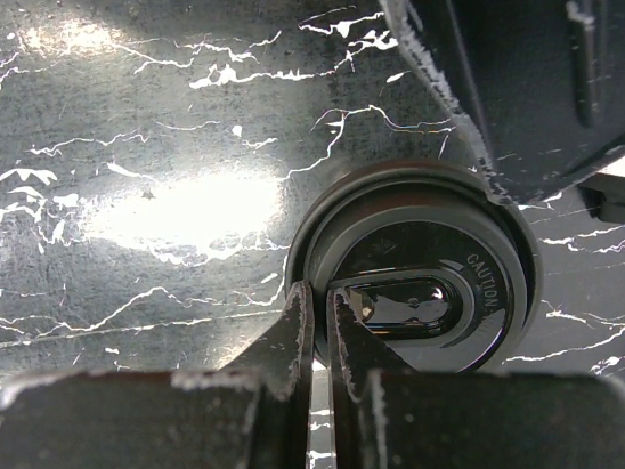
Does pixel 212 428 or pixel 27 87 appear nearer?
pixel 212 428

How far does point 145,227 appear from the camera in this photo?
0.900ft

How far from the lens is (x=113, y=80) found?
0.839 ft

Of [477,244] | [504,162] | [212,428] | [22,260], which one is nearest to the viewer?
[212,428]

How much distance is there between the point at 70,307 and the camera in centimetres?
28.6

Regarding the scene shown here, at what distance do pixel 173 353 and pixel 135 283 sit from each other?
52 mm

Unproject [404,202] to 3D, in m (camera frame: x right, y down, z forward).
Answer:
(0.028, -0.010, 0.136)

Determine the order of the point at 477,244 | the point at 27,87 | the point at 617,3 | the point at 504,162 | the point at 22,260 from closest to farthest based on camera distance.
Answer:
the point at 617,3 < the point at 504,162 < the point at 477,244 < the point at 27,87 < the point at 22,260

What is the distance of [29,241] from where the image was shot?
0.277 m

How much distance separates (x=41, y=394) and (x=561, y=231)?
299 millimetres

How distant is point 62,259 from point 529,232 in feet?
0.865

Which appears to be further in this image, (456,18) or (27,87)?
(27,87)

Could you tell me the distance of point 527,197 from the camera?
10.7cm

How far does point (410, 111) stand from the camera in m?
0.259

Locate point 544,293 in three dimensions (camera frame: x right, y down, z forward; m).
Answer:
(0.150, 0.038, 0.283)

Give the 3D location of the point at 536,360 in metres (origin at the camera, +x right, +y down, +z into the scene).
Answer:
(0.151, 0.084, 0.293)

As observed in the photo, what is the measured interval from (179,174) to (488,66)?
0.218 m

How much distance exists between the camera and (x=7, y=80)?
0.840 feet

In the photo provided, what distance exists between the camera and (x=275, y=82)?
25.6cm

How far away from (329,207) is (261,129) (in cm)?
13.1

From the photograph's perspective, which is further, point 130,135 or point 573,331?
point 573,331

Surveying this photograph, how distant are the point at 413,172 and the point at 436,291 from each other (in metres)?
0.039

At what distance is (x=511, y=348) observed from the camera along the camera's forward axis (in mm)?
150
